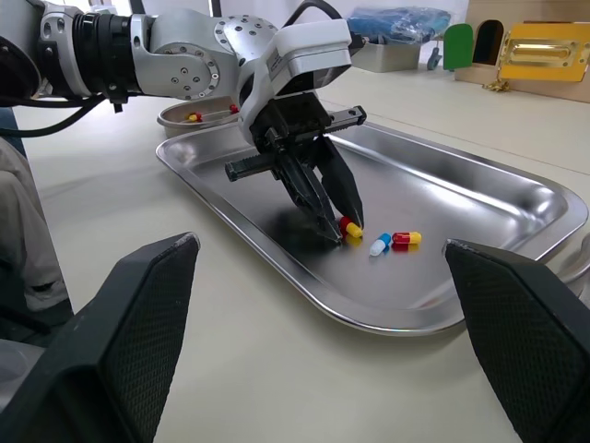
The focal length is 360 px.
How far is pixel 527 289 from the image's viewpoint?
0.068 m

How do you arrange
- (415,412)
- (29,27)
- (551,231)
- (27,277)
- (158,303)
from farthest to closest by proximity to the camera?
1. (27,277)
2. (29,27)
3. (551,231)
4. (415,412)
5. (158,303)

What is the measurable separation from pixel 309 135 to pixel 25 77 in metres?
0.211

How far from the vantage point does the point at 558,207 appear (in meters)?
0.237

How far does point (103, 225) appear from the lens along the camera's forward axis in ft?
0.945

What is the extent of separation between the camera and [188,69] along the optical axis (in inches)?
10.92

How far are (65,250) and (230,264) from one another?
12.4 cm

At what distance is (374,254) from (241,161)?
0.360ft

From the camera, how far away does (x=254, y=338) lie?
185 millimetres

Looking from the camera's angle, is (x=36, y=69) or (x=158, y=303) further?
(x=36, y=69)

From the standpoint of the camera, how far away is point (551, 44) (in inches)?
21.09

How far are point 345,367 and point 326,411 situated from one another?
2.3cm

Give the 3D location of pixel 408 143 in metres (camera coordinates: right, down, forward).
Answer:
(0.108, -0.075, 0.340)

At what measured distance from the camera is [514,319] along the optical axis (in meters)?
0.071

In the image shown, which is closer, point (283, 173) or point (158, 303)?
point (158, 303)

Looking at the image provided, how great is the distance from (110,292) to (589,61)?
70.2 cm

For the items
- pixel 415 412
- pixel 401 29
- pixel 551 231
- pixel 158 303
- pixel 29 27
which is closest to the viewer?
pixel 158 303

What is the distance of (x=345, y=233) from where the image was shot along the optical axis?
0.256 metres

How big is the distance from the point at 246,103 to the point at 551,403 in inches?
9.04

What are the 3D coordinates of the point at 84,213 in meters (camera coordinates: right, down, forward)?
(-0.179, -0.008, 0.304)

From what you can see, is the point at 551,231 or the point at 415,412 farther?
the point at 551,231

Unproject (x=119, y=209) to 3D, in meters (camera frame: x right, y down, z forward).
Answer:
(-0.152, -0.012, 0.310)

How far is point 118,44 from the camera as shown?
0.266 meters
